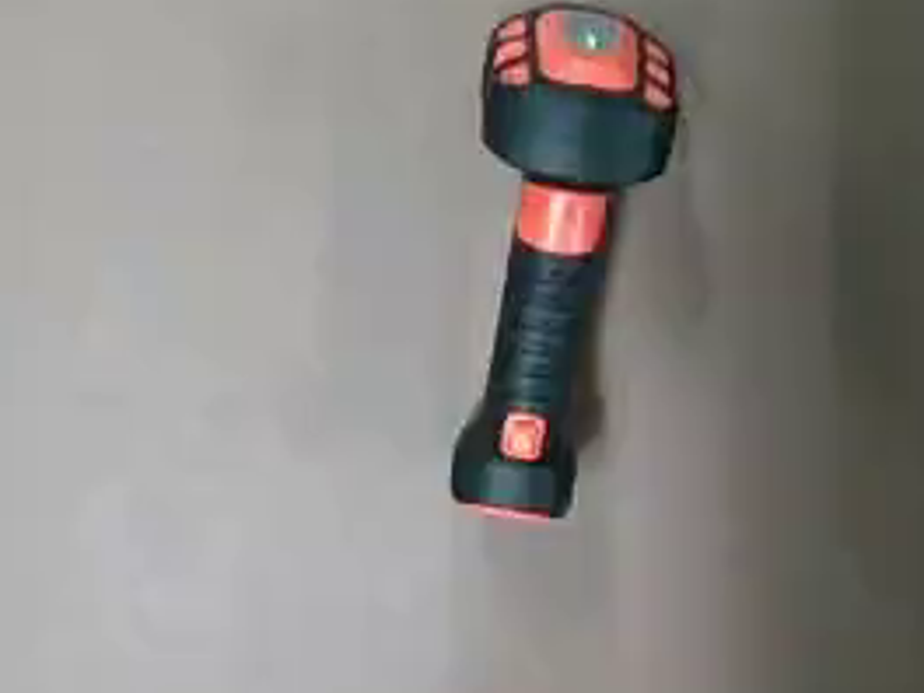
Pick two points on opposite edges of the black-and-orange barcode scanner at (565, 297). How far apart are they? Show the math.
Real span ≈ 18.4 cm
Endpoints: (550, 515), (587, 9)
Apparent span = √((587 - 550)² + (515 - 9)²) = 507 px
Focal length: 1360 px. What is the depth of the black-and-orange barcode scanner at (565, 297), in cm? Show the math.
Distance = focal length · real span / apparent span = 1360 · 18.4 / 507 = 49.4 cm
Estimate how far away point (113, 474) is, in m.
0.598
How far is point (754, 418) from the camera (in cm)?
57.6
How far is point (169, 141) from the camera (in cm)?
56.3
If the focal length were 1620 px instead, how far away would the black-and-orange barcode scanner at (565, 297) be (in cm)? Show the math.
Distance = focal length · real span / apparent span = 1620 · 18.4 / 507 = 58.8 cm
